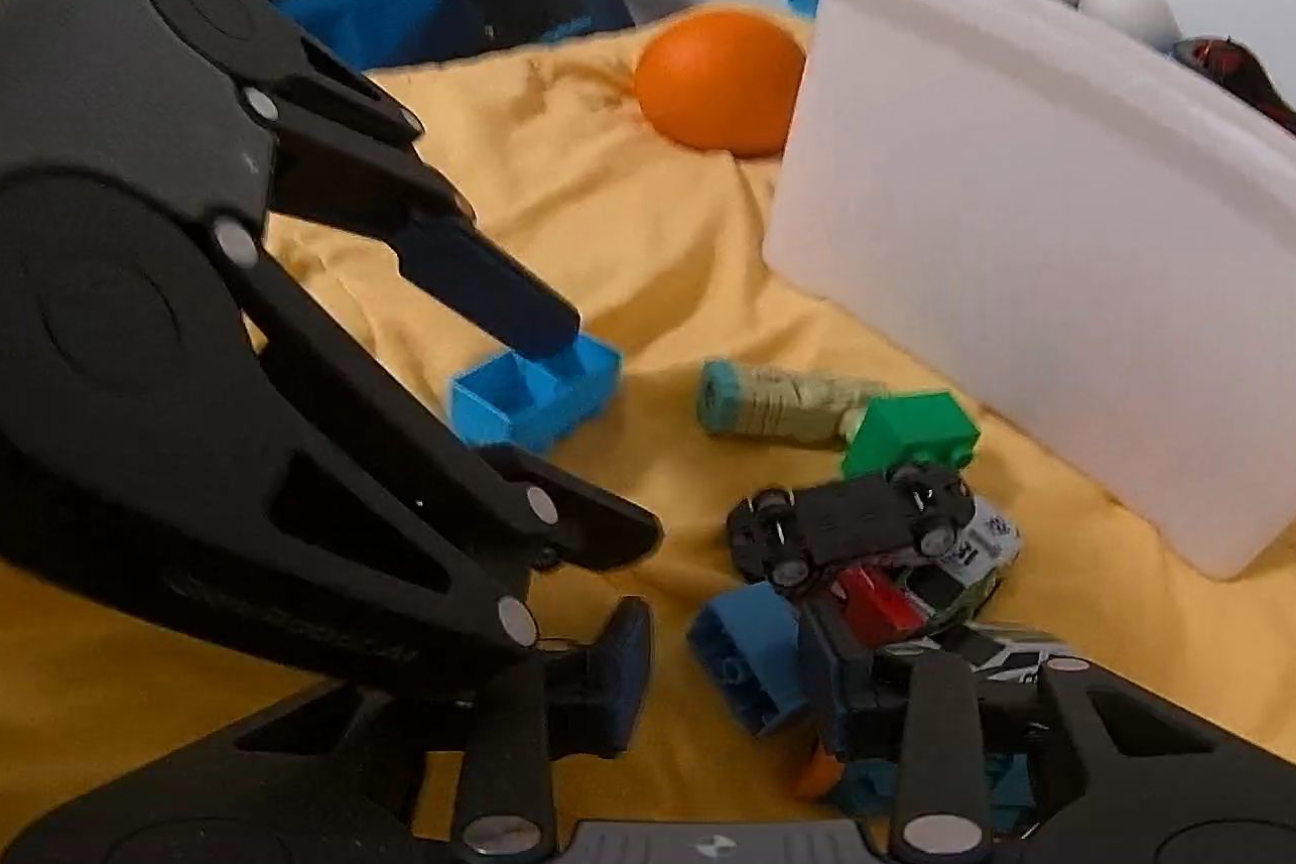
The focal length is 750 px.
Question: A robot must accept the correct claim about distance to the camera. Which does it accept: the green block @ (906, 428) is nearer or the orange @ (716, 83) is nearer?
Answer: The green block is nearer.

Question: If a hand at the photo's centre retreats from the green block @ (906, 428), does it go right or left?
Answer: Left.

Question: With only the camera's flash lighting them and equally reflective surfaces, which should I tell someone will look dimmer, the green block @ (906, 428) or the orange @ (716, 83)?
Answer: The orange.

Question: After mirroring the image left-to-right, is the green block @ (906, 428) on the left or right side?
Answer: Left.

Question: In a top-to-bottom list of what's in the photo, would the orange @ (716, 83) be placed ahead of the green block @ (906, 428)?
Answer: Yes.

